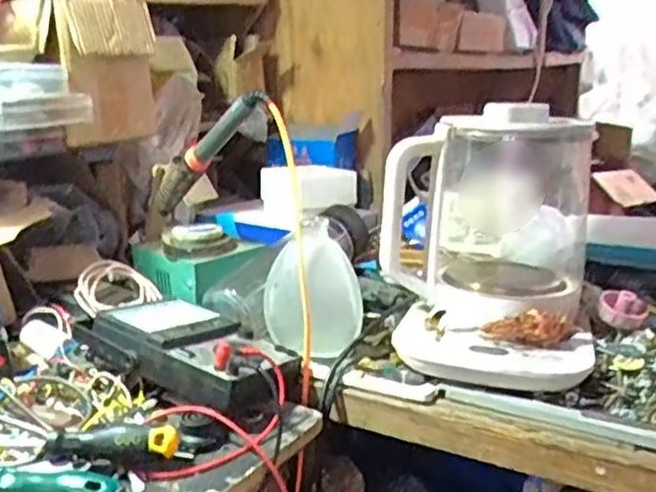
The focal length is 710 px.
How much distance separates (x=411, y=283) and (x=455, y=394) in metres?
0.127

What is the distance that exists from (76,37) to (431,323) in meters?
0.458

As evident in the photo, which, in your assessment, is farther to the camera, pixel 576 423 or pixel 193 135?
pixel 193 135

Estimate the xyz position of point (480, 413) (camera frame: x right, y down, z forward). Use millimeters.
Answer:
(123, 135, 579)

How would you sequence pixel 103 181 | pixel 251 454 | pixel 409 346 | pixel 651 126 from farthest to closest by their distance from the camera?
pixel 651 126 > pixel 103 181 > pixel 409 346 > pixel 251 454

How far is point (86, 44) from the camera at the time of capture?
2.375ft

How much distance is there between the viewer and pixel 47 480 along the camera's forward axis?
18.64 inches

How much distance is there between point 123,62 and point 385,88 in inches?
18.96

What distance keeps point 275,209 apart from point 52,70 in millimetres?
335

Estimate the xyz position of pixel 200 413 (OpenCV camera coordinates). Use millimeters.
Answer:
(-102, 134, 558)

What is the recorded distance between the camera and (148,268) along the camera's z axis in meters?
0.799

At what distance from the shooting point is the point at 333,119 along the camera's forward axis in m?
1.215

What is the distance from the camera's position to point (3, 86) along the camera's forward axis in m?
0.659

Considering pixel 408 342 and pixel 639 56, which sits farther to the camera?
pixel 639 56

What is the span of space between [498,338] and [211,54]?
68.7 cm

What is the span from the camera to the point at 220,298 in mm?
688

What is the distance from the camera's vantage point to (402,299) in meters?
0.741

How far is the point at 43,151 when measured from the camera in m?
0.731

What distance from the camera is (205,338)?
2.088 ft

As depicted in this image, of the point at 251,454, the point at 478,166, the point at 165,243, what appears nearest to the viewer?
the point at 251,454

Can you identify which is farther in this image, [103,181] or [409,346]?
[103,181]

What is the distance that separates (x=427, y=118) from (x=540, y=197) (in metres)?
1.161

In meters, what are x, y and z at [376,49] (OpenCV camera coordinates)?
(0.075, -0.303, 1.094)
